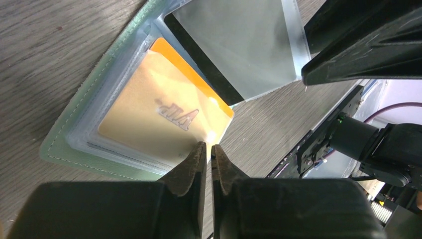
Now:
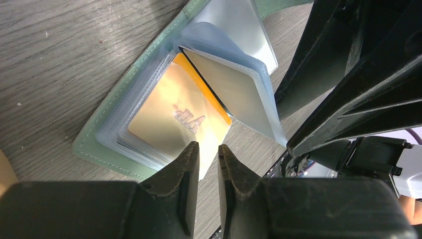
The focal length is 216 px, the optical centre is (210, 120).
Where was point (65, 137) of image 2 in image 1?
[33, 139]
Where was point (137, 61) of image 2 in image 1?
[110, 49]
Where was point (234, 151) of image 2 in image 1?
[240, 143]
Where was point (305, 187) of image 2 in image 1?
on the gripper
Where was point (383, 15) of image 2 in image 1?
out of view
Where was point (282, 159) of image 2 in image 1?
[298, 147]
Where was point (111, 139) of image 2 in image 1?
[80, 142]
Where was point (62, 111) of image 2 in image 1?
[23, 112]
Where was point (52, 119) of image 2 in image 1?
[12, 121]
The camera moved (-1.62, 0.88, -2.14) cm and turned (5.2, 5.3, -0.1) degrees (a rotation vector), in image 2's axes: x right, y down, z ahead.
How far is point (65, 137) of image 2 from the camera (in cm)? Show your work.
In image 1: (33, 139)
Lens distortion: small
Corrected for the turn = (33, 139) rotated by (-5.2, -5.3, 0.1) degrees = (-6, 161)
Shift in x = -6 − 65 = -71 px
Pixels from centre = -6 − 210 = -216 px
Depth = (focal length × move right − pixels from centre × move ahead) / shift = (216 × (-1.62) − (-216) × (-2.14)) / (-71) = (-349.92 − 462.24) / (-71) = -812.16 / (-71) = 11.4 cm
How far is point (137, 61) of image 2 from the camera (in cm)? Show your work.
In image 1: (110, 49)
Lens distortion: small
Corrected for the turn = (110, 49) rotated by (-5.2, -5.3, 0.1) degrees = (88, 67)
Shift in x = 88 − 137 = -49 px
Pixels from centre = 88 − 210 = -122 px
Depth = (focal length × move right − pixels from centre × move ahead) / shift = (216 × (-1.62) − (-122) × (-2.14)) / (-49) = (-349.92 − 261.08) / (-49) = -611 / (-49) = 12.5 cm
